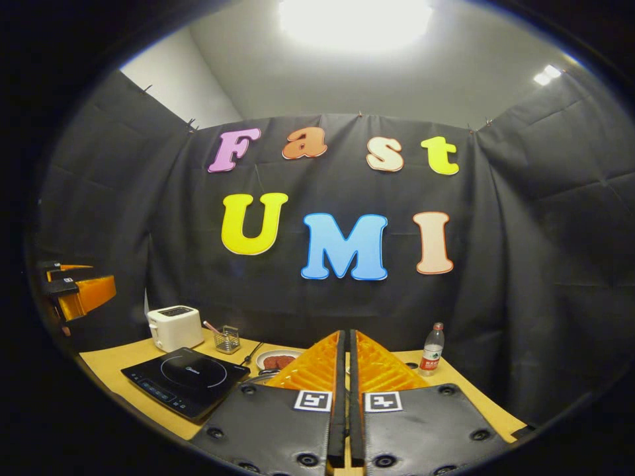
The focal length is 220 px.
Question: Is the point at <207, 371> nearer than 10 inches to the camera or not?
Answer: no

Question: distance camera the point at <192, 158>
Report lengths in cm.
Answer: 104.4 centimeters.

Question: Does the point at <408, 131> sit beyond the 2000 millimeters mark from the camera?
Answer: no

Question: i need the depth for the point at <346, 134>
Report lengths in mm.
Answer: Maybe 1027 millimeters.

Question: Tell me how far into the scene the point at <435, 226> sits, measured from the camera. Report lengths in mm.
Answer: Its depth is about 839 millimeters.

